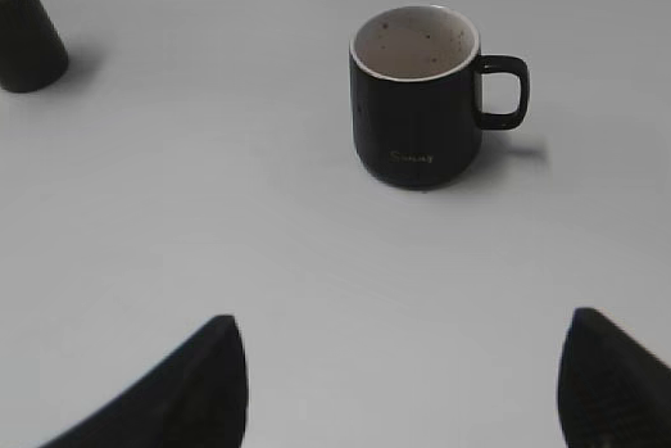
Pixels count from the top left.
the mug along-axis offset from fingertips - 0.345m
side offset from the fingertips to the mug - Right by 0.016m
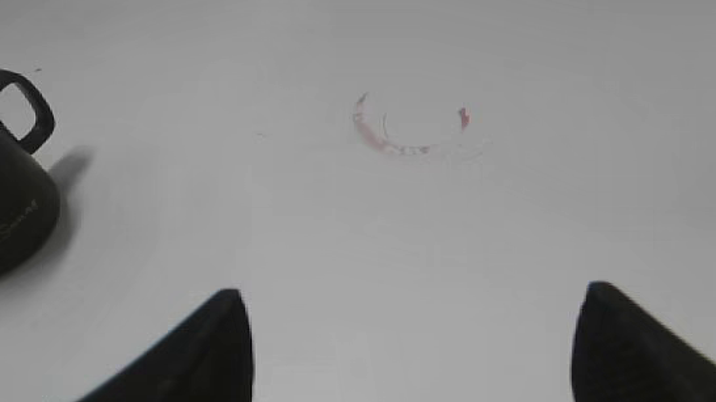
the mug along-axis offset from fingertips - 0.246m
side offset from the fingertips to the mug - Left by 0.217m
